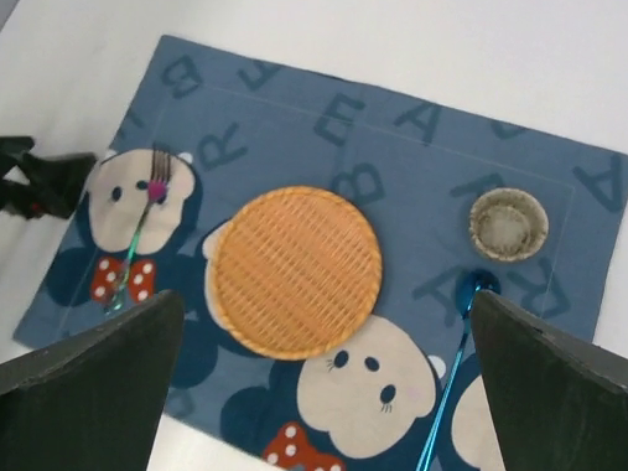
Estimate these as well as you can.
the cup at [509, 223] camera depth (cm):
48.0
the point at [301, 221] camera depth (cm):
52.1
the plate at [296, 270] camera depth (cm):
51.3
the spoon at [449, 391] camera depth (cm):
45.6
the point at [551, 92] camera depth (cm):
51.3
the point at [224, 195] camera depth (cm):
55.7
